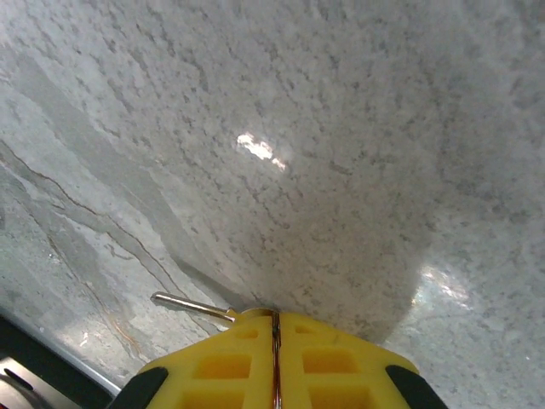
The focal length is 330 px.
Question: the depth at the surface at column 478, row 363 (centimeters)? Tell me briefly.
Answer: Estimated at 8.2 cm.

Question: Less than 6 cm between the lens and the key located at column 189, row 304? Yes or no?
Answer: no

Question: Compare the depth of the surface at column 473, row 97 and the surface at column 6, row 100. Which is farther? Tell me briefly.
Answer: Farther: the surface at column 6, row 100

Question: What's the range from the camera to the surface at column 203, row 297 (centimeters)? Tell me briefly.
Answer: 10.1 cm or so.

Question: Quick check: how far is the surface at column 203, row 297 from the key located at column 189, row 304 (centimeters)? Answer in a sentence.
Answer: I'd say 0.7 cm.

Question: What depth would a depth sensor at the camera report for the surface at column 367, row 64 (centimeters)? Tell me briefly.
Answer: 6.1 cm or so.

